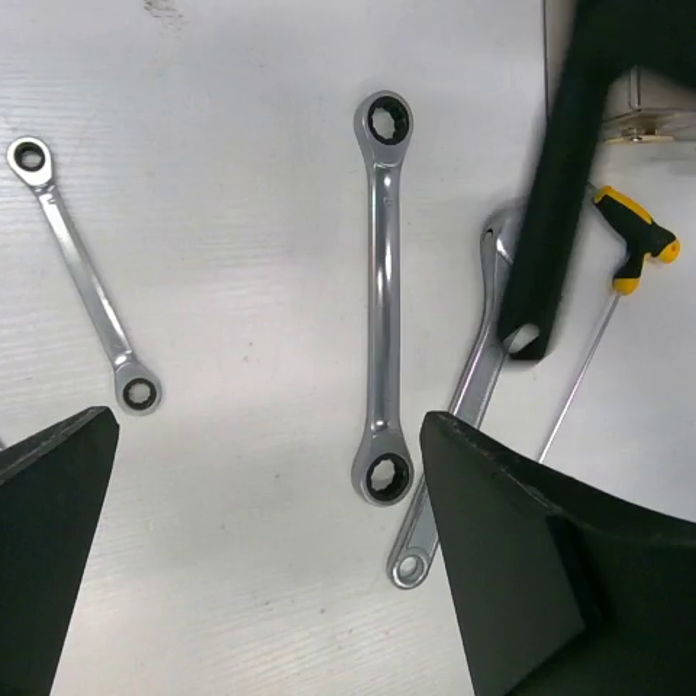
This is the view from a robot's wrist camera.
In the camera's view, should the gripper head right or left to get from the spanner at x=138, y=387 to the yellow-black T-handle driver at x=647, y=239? right
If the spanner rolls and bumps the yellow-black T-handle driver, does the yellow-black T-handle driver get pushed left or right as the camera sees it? right
